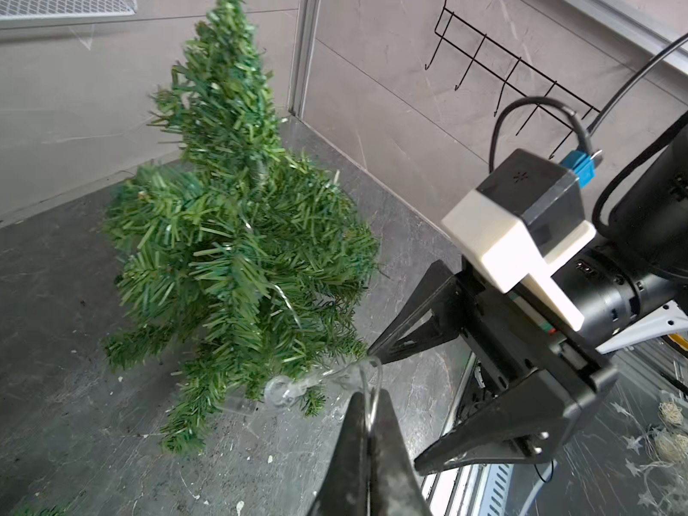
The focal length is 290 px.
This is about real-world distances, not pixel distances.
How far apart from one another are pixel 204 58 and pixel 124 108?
49.0cm

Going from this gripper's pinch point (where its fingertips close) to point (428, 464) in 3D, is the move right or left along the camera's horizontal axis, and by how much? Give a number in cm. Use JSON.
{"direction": "right", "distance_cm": 3.7}

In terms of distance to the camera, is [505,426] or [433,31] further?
[433,31]

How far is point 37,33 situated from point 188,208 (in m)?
0.43

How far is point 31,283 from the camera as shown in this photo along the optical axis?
0.45 metres

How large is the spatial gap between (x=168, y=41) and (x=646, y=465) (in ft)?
3.77

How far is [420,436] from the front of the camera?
46.0cm

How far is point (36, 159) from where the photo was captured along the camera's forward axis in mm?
487

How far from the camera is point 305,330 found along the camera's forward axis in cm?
24.4

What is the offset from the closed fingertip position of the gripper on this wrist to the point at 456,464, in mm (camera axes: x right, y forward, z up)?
(52, 58, -58)

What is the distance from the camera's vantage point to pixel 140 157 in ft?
2.00

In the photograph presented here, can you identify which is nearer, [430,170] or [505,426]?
[505,426]

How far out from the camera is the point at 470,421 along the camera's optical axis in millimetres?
147

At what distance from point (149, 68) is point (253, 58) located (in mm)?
495

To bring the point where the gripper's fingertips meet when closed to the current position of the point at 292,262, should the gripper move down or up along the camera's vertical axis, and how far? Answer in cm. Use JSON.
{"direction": "up", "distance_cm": 4.4}

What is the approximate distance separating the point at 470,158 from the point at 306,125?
1.664ft

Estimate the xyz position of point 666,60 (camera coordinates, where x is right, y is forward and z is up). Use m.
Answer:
(0.476, 0.370, 0.272)

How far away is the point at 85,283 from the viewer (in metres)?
0.46

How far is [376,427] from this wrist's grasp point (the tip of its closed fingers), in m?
0.02

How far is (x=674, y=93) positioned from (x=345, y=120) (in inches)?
26.18

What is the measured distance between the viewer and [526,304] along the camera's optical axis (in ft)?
0.49

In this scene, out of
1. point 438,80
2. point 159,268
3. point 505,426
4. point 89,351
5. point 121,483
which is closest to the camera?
point 505,426

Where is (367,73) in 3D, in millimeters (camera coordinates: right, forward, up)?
(61, 686, 423)

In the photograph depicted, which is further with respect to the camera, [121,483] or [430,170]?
[430,170]

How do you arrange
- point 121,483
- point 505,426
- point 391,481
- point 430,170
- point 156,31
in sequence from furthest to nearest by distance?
point 430,170
point 156,31
point 121,483
point 505,426
point 391,481

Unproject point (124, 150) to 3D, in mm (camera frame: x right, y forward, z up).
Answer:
(-409, 577, 191)

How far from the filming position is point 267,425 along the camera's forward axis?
16.58 inches
